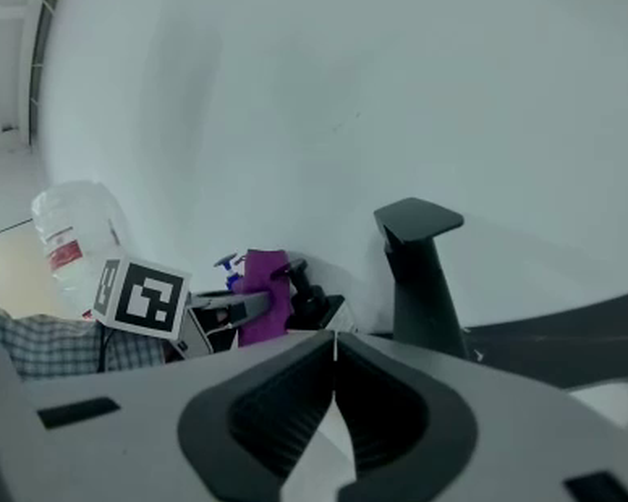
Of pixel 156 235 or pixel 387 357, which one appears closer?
pixel 387 357

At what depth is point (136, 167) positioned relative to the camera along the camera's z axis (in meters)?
0.497

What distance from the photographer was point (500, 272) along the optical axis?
8.93 inches

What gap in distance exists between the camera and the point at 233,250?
42.2cm

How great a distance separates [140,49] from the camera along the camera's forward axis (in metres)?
0.343

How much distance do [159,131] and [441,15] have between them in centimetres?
49.5

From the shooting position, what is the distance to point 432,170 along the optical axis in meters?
0.217

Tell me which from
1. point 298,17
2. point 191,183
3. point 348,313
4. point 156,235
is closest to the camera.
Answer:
point 298,17

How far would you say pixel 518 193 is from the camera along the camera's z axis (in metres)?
0.185

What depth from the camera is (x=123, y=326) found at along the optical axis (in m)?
0.183

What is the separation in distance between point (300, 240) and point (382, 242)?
11.6cm

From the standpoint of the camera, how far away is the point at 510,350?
0.221m

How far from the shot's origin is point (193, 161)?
382 mm

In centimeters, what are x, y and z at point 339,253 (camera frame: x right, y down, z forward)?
(3.2, 0.4, 31.6)

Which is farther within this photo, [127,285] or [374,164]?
[374,164]

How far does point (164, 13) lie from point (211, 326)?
0.524 metres

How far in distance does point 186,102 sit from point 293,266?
320 millimetres

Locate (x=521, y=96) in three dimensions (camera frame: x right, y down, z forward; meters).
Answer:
(0.183, -0.130, 0.144)

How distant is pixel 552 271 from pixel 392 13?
31.5cm

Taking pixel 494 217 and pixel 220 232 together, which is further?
pixel 220 232

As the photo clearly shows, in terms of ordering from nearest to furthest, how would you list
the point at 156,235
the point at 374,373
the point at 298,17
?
the point at 374,373 < the point at 298,17 < the point at 156,235

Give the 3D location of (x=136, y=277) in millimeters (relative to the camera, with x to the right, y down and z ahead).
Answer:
(-156, 28, 194)

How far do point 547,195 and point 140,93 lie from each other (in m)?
0.691
